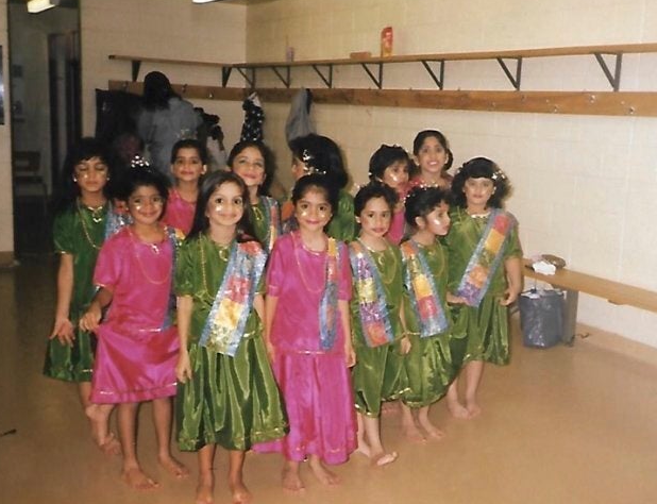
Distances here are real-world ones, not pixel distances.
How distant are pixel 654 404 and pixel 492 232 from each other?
3.62ft

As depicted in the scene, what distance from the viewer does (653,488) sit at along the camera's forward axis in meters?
2.69

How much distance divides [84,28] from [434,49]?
10.6 ft

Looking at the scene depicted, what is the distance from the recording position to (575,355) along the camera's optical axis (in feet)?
13.5

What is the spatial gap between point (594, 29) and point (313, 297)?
2.34m

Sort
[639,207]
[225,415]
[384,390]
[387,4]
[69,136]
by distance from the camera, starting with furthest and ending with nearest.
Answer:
[69,136] > [387,4] > [639,207] > [384,390] > [225,415]

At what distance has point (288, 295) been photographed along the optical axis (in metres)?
2.59

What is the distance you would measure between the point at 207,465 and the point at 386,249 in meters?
0.96

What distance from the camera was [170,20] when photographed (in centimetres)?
701

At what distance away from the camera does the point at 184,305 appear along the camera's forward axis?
8.03 feet

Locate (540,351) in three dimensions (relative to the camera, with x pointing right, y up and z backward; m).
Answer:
(1.14, -0.53, -4.22)

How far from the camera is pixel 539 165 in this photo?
14.5 ft

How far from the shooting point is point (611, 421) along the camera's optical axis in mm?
3276

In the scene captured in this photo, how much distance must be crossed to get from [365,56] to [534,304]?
232 centimetres

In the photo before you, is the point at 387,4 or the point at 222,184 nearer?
the point at 222,184

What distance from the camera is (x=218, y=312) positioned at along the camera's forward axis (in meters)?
2.43

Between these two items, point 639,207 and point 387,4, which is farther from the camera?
point 387,4

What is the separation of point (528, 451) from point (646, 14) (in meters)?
2.13

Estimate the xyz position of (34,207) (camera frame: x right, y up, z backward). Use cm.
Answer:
(-276, 41, -741)

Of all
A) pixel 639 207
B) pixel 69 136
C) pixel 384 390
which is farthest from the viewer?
pixel 69 136

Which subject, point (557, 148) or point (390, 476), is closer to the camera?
point (390, 476)

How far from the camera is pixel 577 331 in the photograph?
4.36 metres

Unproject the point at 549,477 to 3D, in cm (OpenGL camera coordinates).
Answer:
(77, -79, -276)
